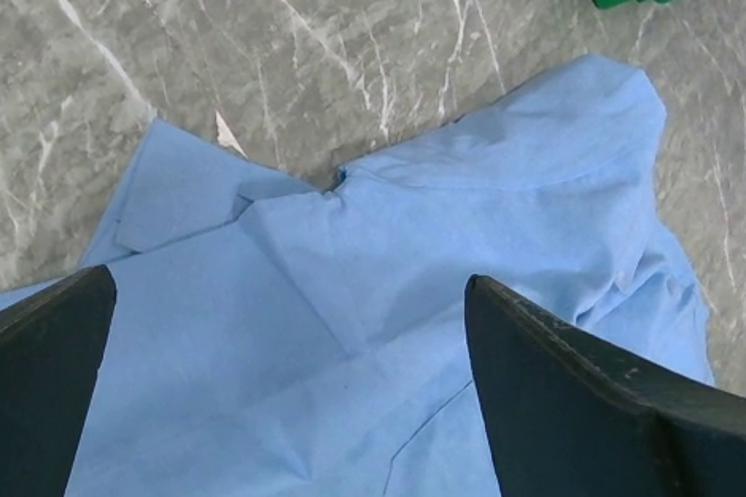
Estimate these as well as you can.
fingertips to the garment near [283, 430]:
185 millimeters
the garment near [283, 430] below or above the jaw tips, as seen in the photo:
below
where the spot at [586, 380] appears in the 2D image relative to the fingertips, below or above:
below
